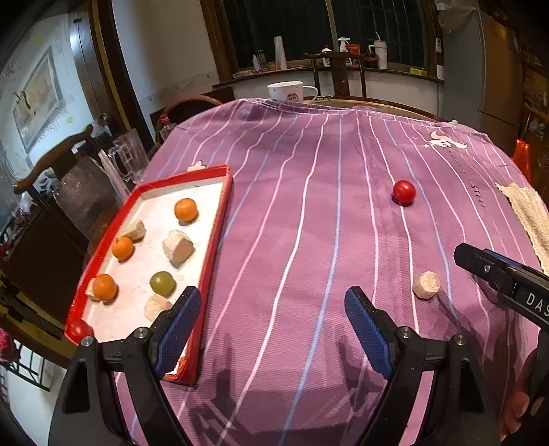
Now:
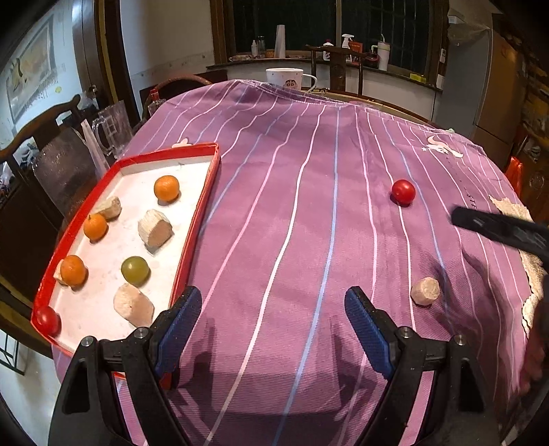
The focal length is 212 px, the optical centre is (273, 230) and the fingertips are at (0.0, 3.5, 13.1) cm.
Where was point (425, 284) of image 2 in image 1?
[426, 278]
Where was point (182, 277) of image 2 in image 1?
[204, 286]
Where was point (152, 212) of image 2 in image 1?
[175, 232]
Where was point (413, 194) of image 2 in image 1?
[413, 193]
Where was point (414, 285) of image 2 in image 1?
[415, 280]
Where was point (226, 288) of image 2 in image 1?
[242, 294]
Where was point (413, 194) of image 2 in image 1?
[414, 193]
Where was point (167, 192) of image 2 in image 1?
[187, 213]
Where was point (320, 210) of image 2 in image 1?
[325, 218]
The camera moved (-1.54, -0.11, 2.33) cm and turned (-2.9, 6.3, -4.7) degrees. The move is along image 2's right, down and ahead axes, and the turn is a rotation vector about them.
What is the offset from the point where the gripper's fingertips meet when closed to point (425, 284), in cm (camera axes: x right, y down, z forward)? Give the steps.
Match in image 1: (426, 278)
Lens distortion: too large to triangulate
Depth by eye ≈ 14.2 cm
Right of the camera ≈ 13.0 cm
Down from the camera ≈ 4.6 cm
Offset = (right, down, depth) - fingertips = (13.0, 4.6, 14.2) - (0.0, 3.5, 13.1) = (13.0, 1.1, 1.1) cm
Would closing now pinch that exact spot? no
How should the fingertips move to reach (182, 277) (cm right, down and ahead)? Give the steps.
Match in image 1: (204, 286)
Lens distortion: small
Corrected for the turn = (204, 286) rotated by (2.9, -6.3, 4.7) degrees = (174, 270)
Parallax in x = 174 - 182 = -8 px, too small to triangulate
Depth by eye ≈ 15.2 cm
Right of the camera ≈ -7.2 cm
Down from the camera ≈ 3.6 cm
Offset = (right, down, depth) - fingertips = (-7.2, 3.6, 15.2) - (0.0, 3.5, 13.1) = (-7.2, 0.1, 2.1) cm
Would closing now pinch that exact spot? no
